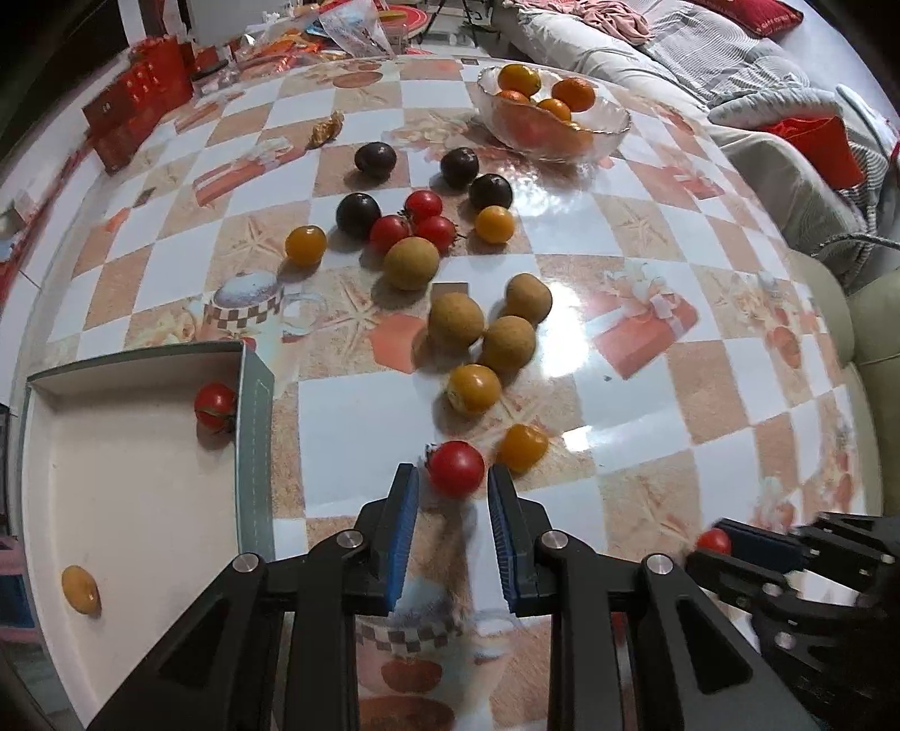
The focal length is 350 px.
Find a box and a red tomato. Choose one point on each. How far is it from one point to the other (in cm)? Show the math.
Box: pixel (192, 498), depth ≈ 12.4 cm
Red tomato: pixel (454, 465), depth ≈ 12.5 cm
Offset across the image ≈ 12.7 cm
Depth offset = 12.5 − 12.4 = 0.1 cm
Distance = √(offset across the image² + depth offset²) = √(12.7² + 0.1²) = 12.7 cm
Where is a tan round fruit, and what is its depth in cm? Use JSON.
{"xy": [410, 262], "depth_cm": 15.6}
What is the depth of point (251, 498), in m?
0.11
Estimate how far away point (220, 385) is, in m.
0.13
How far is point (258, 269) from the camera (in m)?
0.17
